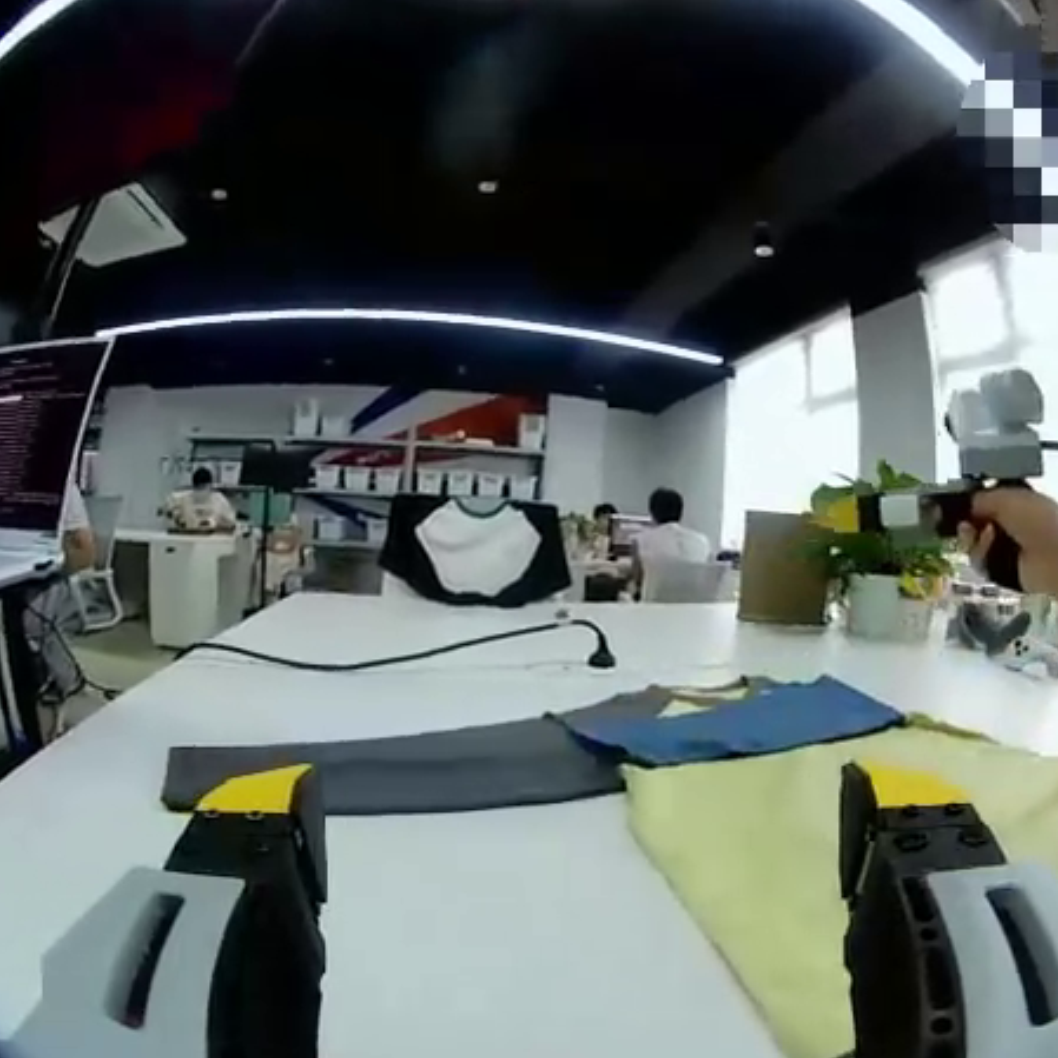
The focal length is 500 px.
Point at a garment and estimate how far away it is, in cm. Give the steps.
Pixel: (458, 557)
Opposite edges: (386, 545), (566, 559)
Span in pixels = √((566 − 386)² + (559 − 545)²) = 181 px
Real span ≈ 46.4 cm
Distance from the camera = focal length × real span / span in pixels = 500 × 46.4 / 181 = 128.2 cm
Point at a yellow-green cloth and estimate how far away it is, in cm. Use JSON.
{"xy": [741, 830], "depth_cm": 25.0}
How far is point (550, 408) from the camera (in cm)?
545.2
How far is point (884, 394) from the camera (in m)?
2.608
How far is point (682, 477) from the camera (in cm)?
542.8
